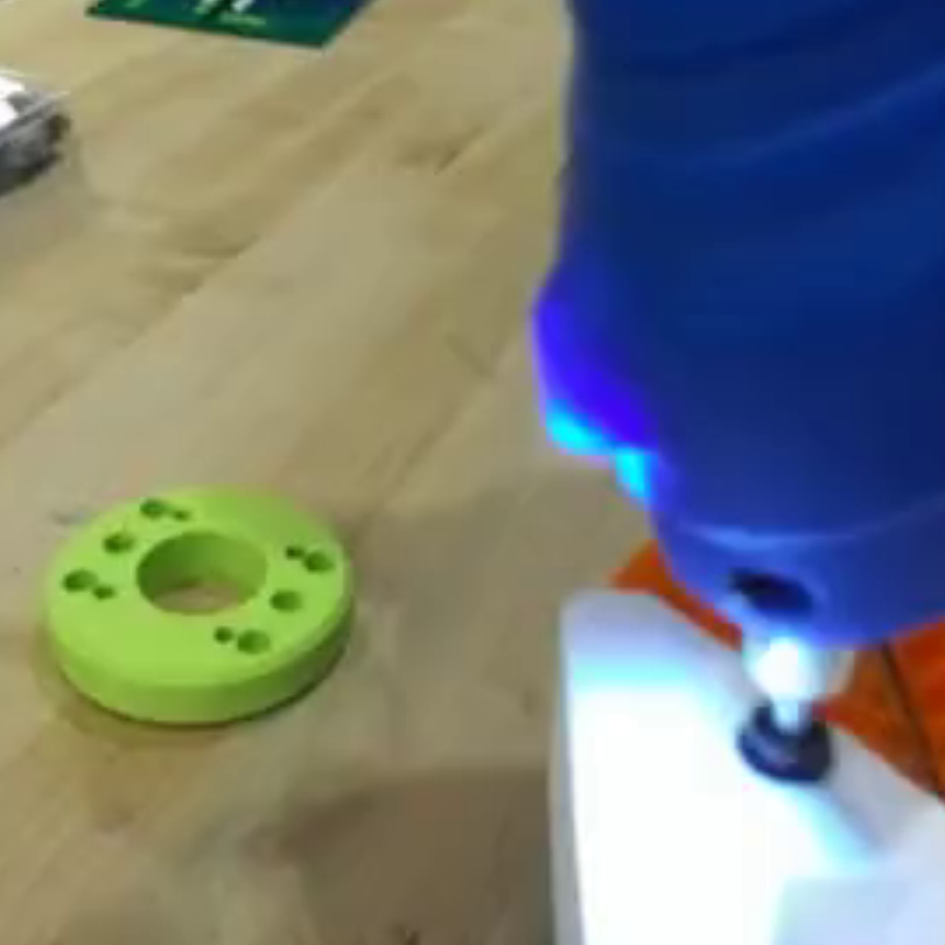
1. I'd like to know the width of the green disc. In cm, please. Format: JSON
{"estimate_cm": 8.7}
